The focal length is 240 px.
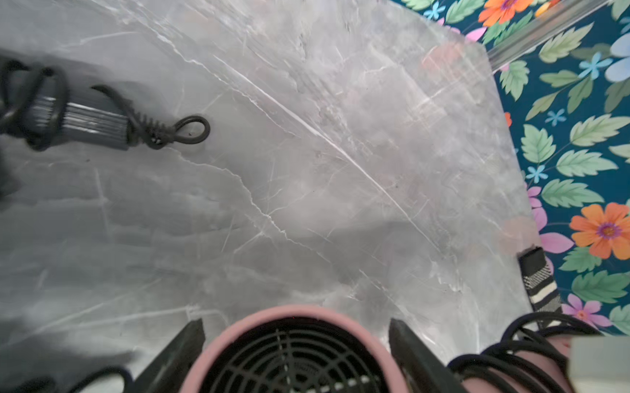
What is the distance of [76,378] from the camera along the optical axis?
134mm

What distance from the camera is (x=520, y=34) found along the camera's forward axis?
51.3cm

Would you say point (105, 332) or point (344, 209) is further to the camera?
point (344, 209)

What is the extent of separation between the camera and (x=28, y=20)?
6.22 inches

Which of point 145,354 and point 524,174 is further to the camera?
point 524,174

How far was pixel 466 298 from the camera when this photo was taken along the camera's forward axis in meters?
0.322

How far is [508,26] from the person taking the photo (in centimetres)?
49.9

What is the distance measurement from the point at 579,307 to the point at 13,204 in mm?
766

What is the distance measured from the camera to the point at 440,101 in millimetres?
402

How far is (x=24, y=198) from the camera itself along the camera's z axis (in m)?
0.138

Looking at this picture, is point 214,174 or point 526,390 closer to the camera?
point 526,390

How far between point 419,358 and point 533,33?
67.9cm

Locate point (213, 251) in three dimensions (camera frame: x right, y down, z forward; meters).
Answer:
(-0.080, 0.040, 0.186)

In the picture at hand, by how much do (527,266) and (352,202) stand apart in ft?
1.097

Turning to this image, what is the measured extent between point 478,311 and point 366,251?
19.0 cm

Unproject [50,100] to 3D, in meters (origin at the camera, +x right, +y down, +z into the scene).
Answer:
(-0.147, -0.050, 0.126)

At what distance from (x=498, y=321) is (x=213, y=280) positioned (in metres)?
0.373

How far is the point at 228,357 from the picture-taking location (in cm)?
7.3

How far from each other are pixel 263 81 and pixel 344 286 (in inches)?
8.12

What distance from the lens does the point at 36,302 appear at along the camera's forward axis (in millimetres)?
132

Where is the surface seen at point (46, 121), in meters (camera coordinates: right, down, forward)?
(-0.151, -0.040, 0.128)

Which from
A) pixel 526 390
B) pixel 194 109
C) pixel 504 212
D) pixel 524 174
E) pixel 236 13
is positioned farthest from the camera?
pixel 524 174

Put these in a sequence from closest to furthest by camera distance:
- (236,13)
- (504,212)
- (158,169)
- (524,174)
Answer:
1. (158,169)
2. (236,13)
3. (504,212)
4. (524,174)
